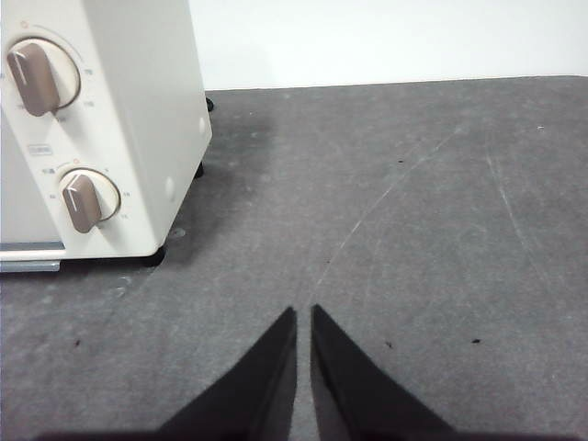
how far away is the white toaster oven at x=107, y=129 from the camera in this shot roughly 9.3 in
